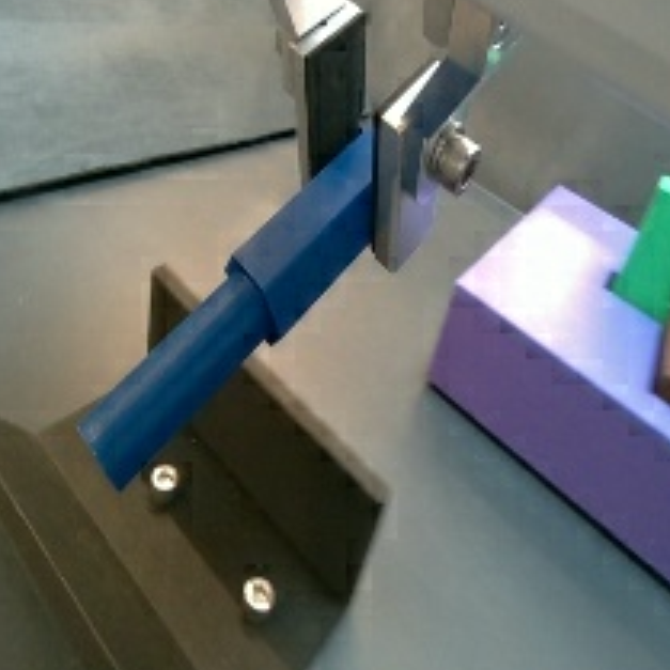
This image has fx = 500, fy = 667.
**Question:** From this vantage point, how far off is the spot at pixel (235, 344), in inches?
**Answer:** 4.3 inches.

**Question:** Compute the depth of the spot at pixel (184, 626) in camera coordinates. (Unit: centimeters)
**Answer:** 16.5 centimeters.

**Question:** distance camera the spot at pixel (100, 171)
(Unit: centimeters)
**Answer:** 34.7 centimeters.

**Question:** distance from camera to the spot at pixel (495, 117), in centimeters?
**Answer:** 52.1 centimeters.

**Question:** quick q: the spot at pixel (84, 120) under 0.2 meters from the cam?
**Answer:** No.

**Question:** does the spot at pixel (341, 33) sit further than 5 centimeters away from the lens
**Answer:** Yes.

